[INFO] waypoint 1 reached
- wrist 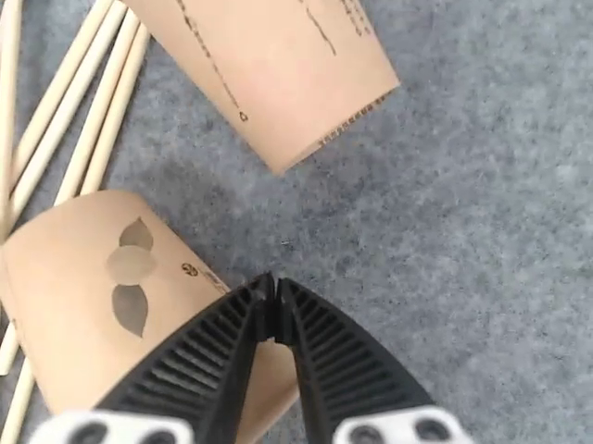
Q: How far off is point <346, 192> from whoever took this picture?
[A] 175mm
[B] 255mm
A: [A] 175mm
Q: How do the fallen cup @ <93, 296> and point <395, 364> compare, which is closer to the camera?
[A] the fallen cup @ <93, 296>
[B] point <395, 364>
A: [B] point <395, 364>
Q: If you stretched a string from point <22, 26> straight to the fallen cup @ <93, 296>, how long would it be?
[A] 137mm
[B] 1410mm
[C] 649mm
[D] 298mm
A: [A] 137mm
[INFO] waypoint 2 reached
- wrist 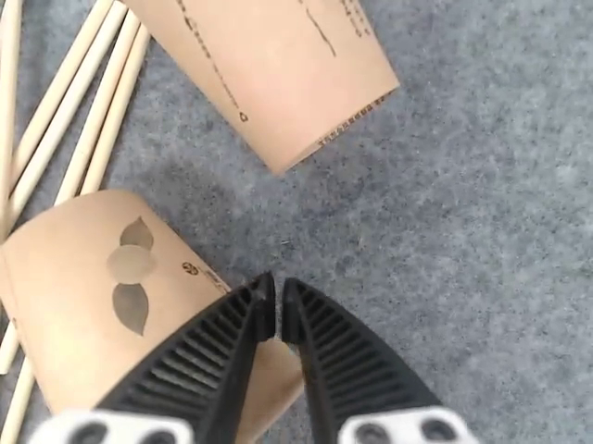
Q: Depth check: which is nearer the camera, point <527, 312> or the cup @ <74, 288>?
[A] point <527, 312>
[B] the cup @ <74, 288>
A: [B] the cup @ <74, 288>
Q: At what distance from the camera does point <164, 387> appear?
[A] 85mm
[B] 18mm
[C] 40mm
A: [A] 85mm
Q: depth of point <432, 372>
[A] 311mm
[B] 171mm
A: [B] 171mm
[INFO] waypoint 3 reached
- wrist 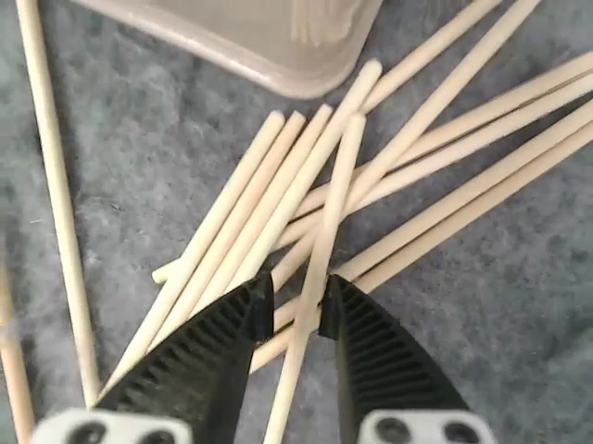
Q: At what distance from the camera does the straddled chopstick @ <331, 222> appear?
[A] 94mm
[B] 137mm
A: [B] 137mm
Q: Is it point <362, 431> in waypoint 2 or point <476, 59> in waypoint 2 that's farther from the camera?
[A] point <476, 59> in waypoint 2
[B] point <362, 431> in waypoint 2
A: [A] point <476, 59> in waypoint 2
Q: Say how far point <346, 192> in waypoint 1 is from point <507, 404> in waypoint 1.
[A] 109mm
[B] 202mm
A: [A] 109mm
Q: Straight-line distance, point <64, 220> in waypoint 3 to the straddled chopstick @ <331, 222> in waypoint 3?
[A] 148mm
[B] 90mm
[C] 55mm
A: [B] 90mm
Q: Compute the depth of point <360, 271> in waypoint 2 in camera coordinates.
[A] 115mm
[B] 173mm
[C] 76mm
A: [B] 173mm
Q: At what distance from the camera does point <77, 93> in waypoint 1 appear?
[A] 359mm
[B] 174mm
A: [B] 174mm
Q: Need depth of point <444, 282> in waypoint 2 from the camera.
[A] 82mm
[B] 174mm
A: [B] 174mm
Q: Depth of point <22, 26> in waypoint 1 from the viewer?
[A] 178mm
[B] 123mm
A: [A] 178mm
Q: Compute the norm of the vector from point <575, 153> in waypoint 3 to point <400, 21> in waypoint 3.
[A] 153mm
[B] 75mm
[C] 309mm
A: [B] 75mm
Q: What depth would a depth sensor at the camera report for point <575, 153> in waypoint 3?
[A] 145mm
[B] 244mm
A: [A] 145mm
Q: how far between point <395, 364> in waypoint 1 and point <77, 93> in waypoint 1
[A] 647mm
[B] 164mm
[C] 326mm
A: [B] 164mm
